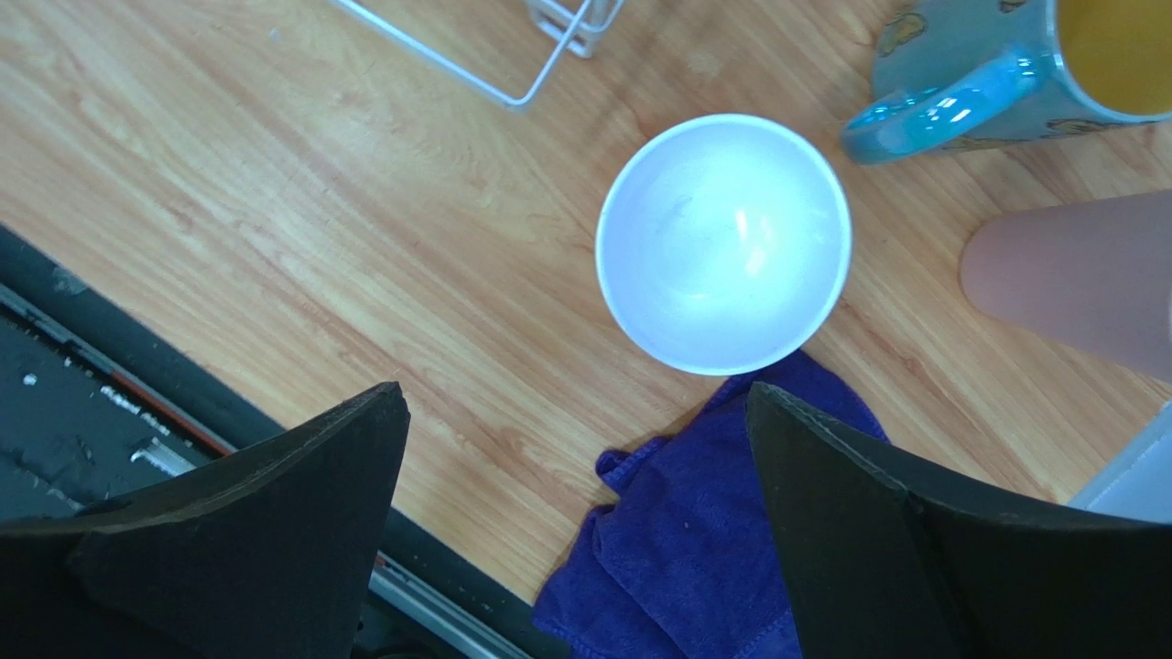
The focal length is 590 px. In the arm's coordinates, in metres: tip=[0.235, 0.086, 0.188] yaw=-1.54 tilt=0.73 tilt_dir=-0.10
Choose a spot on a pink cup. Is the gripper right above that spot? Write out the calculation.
Pink cup: at (1073, 275)
Spot straight below the gripper: (544, 309)
Offset right in the image ≈ 0.225 m
Offset up in the image ≈ 0.022 m
Image right, in the arm's axes = (cos(yaw), sin(yaw)) = (cos(-1.54), sin(-1.54)) = (0.031, -1.000)
Image up, in the arm's axes = (-sin(yaw), cos(yaw)) = (1.000, 0.031)
Move = offset right × image right + offset up × image up = 0.225 × (0.031, -1.000) + 0.022 × (1.000, 0.031) = (0.029, -0.224) m
New position = tip + move = (0.235, 0.086) + (0.029, -0.224) = (0.264, -0.138) m
Length of the move = √(0.029² + (-0.224)²) = 0.226 m
Lined up (within 0.02 m)? 0.226 ≥ 0.02, so no
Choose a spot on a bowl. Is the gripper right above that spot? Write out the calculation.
Bowl: at (723, 251)
Spot straight below the gripper: (544, 309)
Offset right in the image ≈ 0.096 m
Offset up in the image ≈ 0.031 m
Image right, in the arm's axes = (cos(yaw), sin(yaw)) = (cos(-1.54), sin(-1.54)) = (0.031, -1.000)
Image up, in the arm's axes = (-sin(yaw), cos(yaw)) = (1.000, 0.031)
Move = offset right × image right + offset up × image up = 0.096 × (0.031, -1.000) + 0.031 × (1.000, 0.031) = (0.034, -0.095) m
New position = tip + move = (0.235, 0.086) + (0.034, -0.095) = (0.269, -0.009) m
Length of the move = √(0.034² + (-0.095)²) = 0.101 m
Lined up (within 0.02 m)? 0.101 ≥ 0.02, so no
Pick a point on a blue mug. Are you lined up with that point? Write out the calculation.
Blue mug: at (991, 76)
Spot straight below the gripper: (544, 309)
Offset right in the image ≈ 0.160 m
Offset up in the image ≈ 0.096 m
Image right, in the arm's axes = (cos(yaw), sin(yaw)) = (cos(-1.54), sin(-1.54)) = (0.031, -1.000)
Image up, in the arm's axes = (-sin(yaw), cos(yaw)) = (1.000, 0.031)
Move = offset right × image right + offset up × image up = 0.160 × (0.031, -1.000) + 0.096 × (1.000, 0.031) = (0.101, -0.157) m
New position = tip + move = (0.235, 0.086) + (0.101, -0.157) = (0.336, -0.071) m
Length of the move = √(0.101² + (-0.157)²) = 0.187 m
Lined up (within 0.02 m)? 0.187 ≥ 0.02, so no
